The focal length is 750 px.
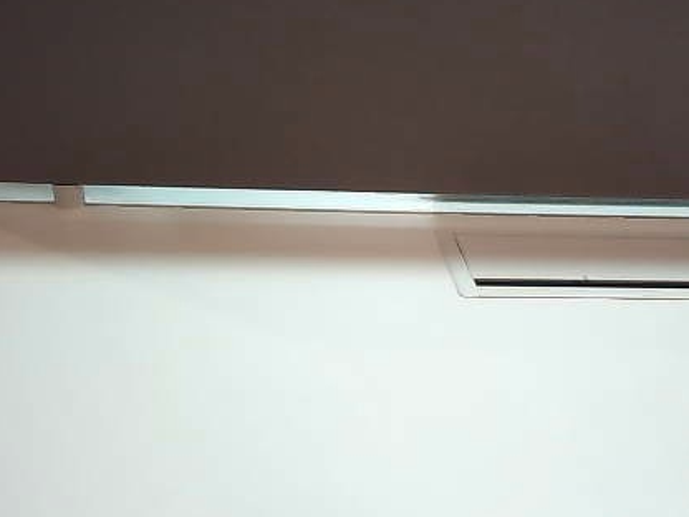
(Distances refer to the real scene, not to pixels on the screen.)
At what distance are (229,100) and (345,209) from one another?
137mm

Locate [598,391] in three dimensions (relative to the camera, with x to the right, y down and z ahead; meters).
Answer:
(0.146, 0.076, 0.424)

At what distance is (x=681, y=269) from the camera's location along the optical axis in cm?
57.7

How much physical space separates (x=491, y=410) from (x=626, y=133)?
334mm

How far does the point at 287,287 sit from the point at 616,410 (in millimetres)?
234

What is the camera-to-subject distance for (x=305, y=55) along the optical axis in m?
0.59

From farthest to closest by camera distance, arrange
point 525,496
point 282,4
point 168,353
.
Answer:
1. point 282,4
2. point 168,353
3. point 525,496

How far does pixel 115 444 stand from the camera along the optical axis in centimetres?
37.1

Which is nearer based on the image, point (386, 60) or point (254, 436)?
point (254, 436)

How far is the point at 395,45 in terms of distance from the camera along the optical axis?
23.12 inches

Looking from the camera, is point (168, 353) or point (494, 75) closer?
point (168, 353)

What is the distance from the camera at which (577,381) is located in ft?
1.42

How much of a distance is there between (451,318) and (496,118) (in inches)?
8.17

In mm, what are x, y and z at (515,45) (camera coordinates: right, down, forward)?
(135, -168, 590)

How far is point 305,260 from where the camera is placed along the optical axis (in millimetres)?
567

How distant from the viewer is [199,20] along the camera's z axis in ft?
1.89

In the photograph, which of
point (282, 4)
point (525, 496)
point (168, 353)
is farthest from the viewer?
point (282, 4)

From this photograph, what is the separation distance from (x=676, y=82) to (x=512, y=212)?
17.1 cm

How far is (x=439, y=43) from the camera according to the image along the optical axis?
1.930 ft

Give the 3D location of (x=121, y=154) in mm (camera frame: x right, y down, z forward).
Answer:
(-182, -84, 626)

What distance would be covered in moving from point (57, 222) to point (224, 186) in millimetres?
135

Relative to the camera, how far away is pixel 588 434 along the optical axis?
1.270 feet

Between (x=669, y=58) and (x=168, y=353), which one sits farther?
(x=669, y=58)
